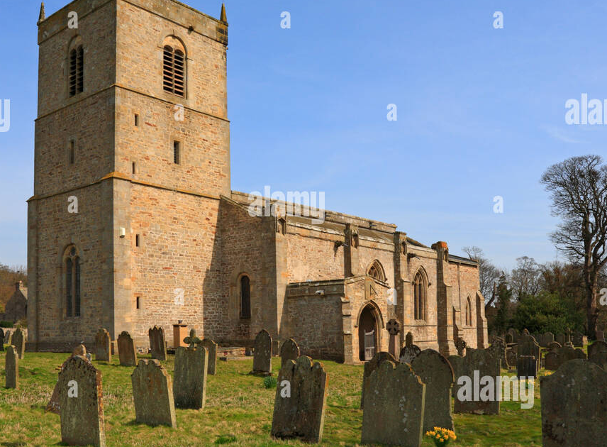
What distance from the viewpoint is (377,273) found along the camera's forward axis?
33.5 metres

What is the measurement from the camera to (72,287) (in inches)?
1035

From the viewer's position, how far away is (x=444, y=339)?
37190 mm

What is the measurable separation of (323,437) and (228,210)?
20940 millimetres

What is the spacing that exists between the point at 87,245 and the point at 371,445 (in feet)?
65.7

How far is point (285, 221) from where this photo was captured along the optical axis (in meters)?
27.7

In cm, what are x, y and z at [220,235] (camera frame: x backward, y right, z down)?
(-2917, -398, 60)

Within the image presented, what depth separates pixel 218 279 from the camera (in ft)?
94.3

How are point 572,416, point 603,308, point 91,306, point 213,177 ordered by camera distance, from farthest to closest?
point 603,308 → point 213,177 → point 91,306 → point 572,416

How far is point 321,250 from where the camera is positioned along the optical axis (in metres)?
30.0

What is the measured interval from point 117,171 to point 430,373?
62.1 feet

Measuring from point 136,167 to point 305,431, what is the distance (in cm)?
1969

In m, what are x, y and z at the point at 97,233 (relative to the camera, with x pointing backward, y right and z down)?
(-25.23, -8.61, 0.43)

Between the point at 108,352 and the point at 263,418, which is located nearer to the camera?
the point at 263,418

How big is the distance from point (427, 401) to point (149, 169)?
20.0 m

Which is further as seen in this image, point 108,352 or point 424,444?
point 108,352

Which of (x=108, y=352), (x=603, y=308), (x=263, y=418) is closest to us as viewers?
(x=263, y=418)

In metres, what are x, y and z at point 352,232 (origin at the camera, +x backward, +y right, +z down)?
(-31.32, 2.47, 0.46)

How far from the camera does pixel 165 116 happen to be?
27899 millimetres

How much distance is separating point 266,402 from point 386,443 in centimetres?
458

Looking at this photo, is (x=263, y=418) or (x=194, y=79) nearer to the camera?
(x=263, y=418)

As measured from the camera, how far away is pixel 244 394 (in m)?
13.7

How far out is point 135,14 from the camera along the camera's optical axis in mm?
27442
